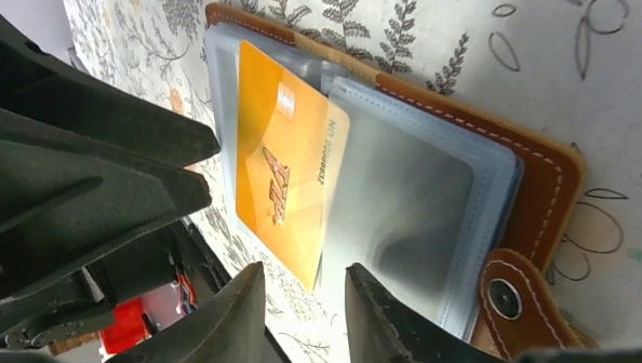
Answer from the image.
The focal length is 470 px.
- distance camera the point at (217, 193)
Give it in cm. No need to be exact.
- ~28 centimeters.
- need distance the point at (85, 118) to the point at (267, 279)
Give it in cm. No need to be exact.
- ~13 centimeters.
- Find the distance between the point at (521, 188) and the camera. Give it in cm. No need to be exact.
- ~10 centimeters.
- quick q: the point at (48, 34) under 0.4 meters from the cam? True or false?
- False.
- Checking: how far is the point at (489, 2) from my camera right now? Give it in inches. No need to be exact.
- ~4 inches.
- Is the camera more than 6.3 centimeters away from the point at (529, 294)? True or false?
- True.
